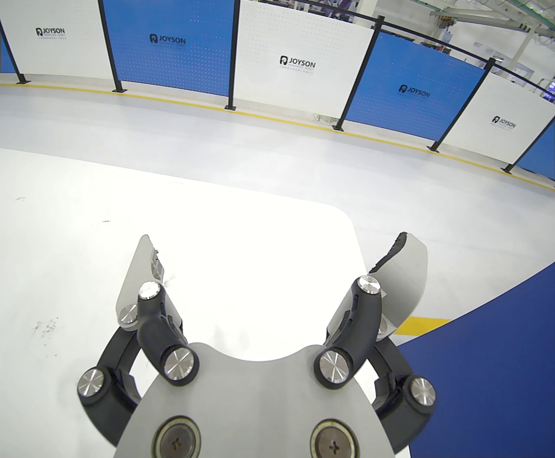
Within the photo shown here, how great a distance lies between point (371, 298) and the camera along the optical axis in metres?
0.080

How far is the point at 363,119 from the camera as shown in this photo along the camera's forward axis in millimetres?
2531

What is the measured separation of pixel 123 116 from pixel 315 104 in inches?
81.35

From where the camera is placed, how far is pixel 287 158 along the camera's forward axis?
1.979 m

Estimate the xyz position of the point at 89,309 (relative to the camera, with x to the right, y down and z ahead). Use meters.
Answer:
(-0.215, 0.108, 0.242)

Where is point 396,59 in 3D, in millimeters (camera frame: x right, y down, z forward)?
(1401, -1745, 2091)

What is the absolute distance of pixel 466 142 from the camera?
2754mm

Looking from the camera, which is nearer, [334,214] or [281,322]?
[281,322]

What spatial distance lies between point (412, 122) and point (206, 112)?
2.579 m

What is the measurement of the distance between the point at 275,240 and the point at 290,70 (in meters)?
2.492

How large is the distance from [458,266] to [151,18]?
3.489 metres

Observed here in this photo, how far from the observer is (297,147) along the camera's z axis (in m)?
2.162

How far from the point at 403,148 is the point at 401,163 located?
1.636ft

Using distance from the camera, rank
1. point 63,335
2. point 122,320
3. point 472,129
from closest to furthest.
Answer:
point 122,320, point 63,335, point 472,129

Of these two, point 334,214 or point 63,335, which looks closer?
point 63,335

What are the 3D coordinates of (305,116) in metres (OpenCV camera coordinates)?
(0.456, -1.288, 2.547)

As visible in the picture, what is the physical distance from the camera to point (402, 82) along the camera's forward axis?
7.349ft

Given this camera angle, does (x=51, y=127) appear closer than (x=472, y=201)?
Yes

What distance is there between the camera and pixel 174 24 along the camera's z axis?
193.0 centimetres

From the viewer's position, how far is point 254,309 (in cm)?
27.0

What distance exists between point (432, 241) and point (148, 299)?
200.9cm

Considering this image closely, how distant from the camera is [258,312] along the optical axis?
0.269 meters

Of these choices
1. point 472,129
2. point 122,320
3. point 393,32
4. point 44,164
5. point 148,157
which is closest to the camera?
point 122,320
